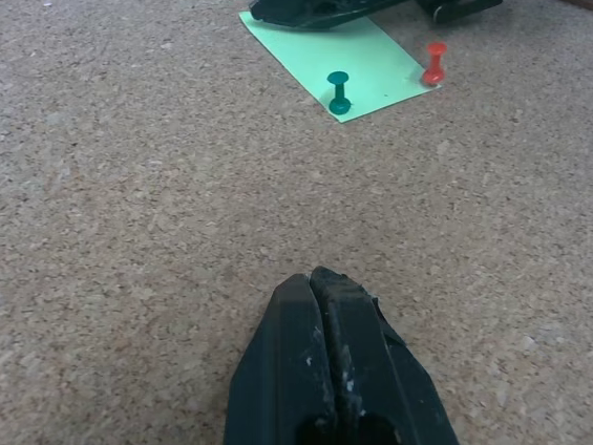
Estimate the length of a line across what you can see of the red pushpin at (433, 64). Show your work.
Actual size ≈ 1.4 cm
Edges: (432, 85), (435, 43)
Size in pixels = √((435 − 432)² + (85 − 43)²) = 42 px
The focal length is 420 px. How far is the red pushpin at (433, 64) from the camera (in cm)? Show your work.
Distance = focal length × actual size ÷ size in pixels = 420 × 1.4 ÷ 42 = 14.0 cm
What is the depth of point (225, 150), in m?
0.13
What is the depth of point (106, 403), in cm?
8.8
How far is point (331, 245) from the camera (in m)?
0.11
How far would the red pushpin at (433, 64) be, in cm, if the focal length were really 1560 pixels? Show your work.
Distance = focal length × actual size ÷ size in pixels = 1560 × 1.4 ÷ 42 = 52.0 cm
